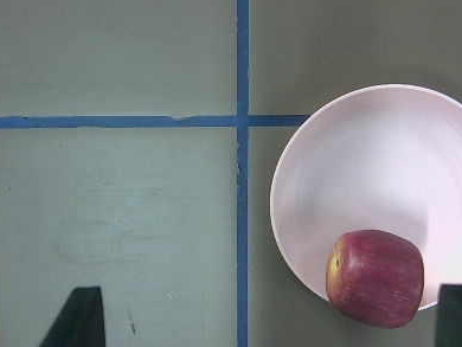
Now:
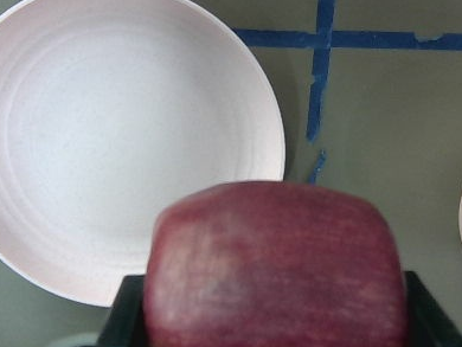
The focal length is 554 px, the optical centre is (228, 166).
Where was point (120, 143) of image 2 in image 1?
[379, 195]
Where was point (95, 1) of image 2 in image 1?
[378, 98]
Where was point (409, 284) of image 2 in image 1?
on the gripper
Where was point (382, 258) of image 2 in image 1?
moved
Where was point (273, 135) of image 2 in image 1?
out of view
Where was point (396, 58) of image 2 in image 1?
out of view
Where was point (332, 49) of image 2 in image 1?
out of view
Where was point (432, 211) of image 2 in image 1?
out of view
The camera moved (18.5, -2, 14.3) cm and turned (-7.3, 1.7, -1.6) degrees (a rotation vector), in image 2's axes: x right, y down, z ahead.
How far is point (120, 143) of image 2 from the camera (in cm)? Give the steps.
Same point in image 1: (379, 195)
Lens distortion: small
With the camera's turn undone = (379, 195) rotated by (7.3, -1.7, 1.6) degrees = (362, 128)
Disparity in x = 362 − 120 = 242 px
Pixels from centre = 362 − 228 = 134 px
Depth = (focal length × move right − pixels from centre × move ahead) / disparity = (554 × 18.5 − 134 × 14.3) / 242 = (10249 − 1916.2) / 242 = 8332.8 / 242 = 34.4 cm
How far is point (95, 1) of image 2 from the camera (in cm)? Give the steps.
Same point in image 1: (378, 98)
Lens distortion: small
With the camera's turn undone = (378, 98) rotated by (7.3, -1.7, 1.6) degrees = (367, 30)
Disparity in x = 367 − 95 = 272 px
Pixels from centre = 367 − 228 = 139 px
Depth = (focal length × move right − pixels from centre × move ahead) / disparity = (554 × 18.5 − 139 × 14.3) / 272 = (10249 − 1987.7) / 272 = 8261.3 / 272 = 30.4 cm
